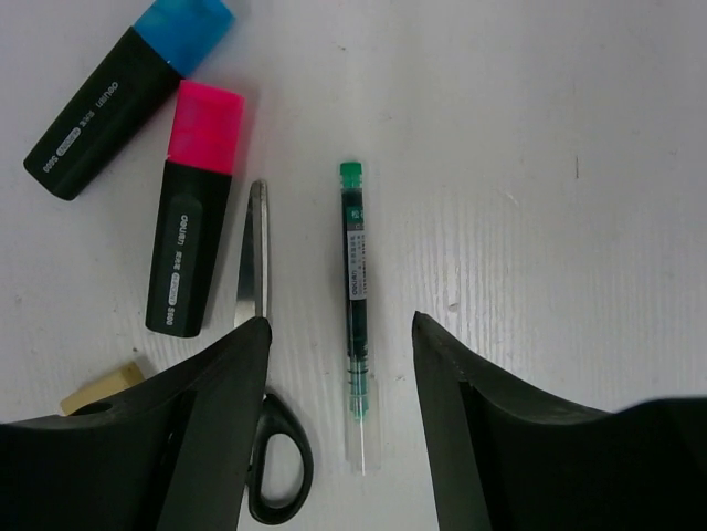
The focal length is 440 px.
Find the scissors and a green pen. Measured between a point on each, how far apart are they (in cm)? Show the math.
Scissors: at (278, 420), depth ≈ 19.9 cm
Green pen: at (361, 389), depth ≈ 20.0 cm
Offset in the image plane ≈ 4.0 cm
Depth offset = 20.0 − 19.9 = 0.1 cm
Total distance = √(offset in the image plane² + depth offset²) = √(4.0² + 0.1²) = 4.0 cm
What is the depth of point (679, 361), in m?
0.205
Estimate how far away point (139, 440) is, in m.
0.062
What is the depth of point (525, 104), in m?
0.187
